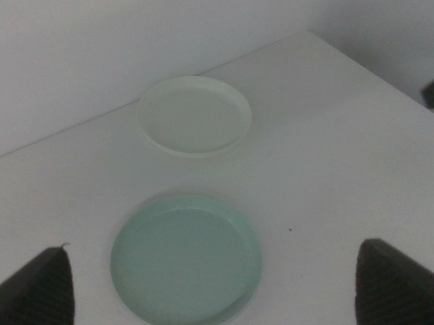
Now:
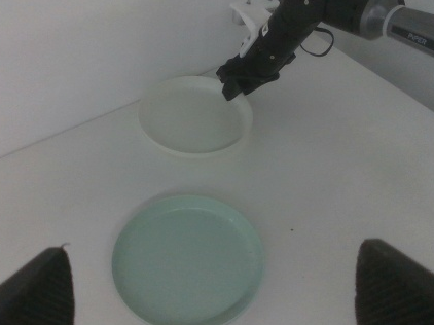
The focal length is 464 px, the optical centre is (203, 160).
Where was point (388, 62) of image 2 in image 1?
[388, 62]
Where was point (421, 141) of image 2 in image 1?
[420, 141]
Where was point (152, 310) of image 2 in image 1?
[151, 309]
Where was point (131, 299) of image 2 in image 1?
[129, 299]
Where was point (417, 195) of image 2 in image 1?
[415, 196]
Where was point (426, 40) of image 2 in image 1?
moved
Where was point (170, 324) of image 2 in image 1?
[168, 324]
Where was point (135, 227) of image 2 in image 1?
[134, 227]
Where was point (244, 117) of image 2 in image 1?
[243, 117]
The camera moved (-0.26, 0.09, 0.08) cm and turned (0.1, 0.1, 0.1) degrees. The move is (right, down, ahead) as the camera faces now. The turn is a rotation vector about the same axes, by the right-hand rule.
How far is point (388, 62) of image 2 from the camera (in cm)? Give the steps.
In image 1: (388, 62)
Lens distortion: small
Corrected for the turn = (388, 62) rotated by (-0.1, -0.1, -0.1) degrees = (387, 63)
Disparity in x = 387 − 388 = -1 px, too small to triangulate
Depth ≈ 99.9 cm
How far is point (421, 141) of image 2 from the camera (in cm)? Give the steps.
In image 1: (420, 141)
Lens distortion: small
Corrected for the turn = (420, 141) rotated by (-0.1, -0.1, -0.1) degrees = (419, 141)
Disparity in x = 419 − 421 = -2 px, too small to triangulate
Depth ≈ 72.9 cm
